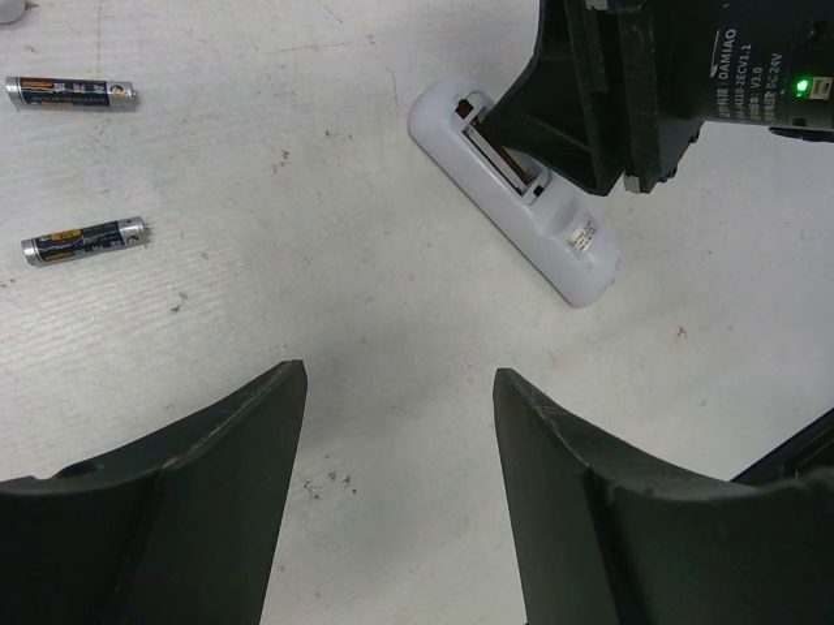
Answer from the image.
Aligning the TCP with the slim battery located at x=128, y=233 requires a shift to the left.
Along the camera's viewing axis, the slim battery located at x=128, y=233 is 20 cm out.
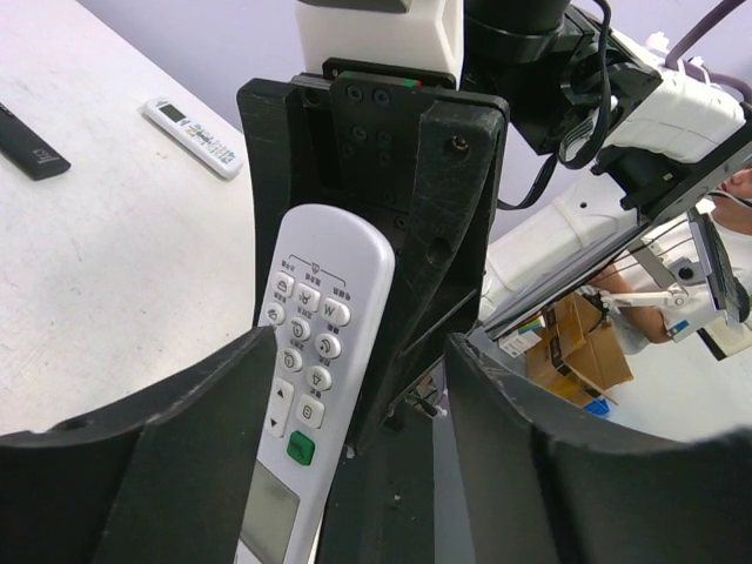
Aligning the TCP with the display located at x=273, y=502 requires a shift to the left.
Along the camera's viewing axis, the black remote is 41 cm out.
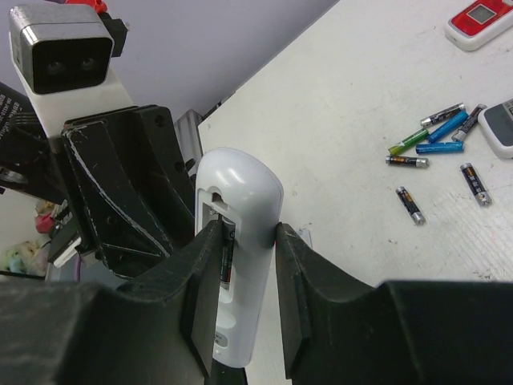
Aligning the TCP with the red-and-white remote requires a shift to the right.
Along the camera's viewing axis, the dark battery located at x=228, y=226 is 14 cm out.
